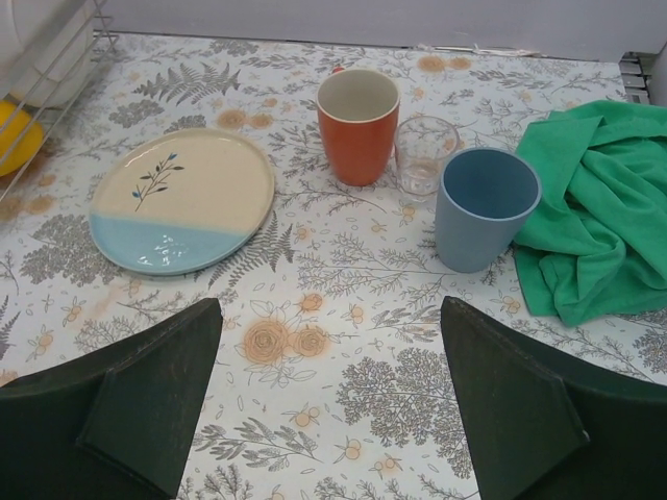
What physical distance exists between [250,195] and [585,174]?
338 millimetres

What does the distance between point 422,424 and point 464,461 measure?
4.0cm

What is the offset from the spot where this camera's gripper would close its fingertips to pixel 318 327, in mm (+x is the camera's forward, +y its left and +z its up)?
(229, 13, -48)

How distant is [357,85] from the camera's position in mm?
419

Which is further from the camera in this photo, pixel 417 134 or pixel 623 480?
pixel 417 134

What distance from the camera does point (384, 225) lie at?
1.427 feet

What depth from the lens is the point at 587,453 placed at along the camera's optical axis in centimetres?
6.2

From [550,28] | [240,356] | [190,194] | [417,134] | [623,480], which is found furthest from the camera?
[550,28]

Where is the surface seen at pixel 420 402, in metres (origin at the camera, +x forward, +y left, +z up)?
(0.338, -0.072, -0.123)

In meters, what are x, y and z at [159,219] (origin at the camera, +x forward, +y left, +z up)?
(0.456, 0.195, 0.040)

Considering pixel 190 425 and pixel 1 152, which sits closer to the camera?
pixel 190 425

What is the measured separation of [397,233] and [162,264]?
0.809 feet

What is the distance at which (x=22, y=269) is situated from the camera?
1.415 ft

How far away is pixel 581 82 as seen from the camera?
539mm

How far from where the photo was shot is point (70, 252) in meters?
0.439

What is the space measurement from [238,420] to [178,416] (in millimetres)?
252

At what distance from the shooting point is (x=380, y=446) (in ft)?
1.060

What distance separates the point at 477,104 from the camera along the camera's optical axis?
527 millimetres

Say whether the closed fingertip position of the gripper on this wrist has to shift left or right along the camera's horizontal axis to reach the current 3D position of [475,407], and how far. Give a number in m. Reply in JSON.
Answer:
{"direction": "right", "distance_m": 0.040}

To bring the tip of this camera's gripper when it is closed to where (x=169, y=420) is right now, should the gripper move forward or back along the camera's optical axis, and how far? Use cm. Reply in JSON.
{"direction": "back", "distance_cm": 4.7}

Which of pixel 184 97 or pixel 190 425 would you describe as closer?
pixel 190 425

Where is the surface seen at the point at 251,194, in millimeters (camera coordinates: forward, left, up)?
(468, 94, 69)

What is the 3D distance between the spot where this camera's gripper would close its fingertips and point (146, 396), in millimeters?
72

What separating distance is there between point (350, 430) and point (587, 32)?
611mm

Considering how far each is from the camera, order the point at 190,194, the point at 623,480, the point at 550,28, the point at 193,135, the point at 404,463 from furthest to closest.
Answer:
1. the point at 550,28
2. the point at 193,135
3. the point at 190,194
4. the point at 404,463
5. the point at 623,480

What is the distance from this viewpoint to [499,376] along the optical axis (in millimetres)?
95

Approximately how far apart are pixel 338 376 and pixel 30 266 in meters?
0.350
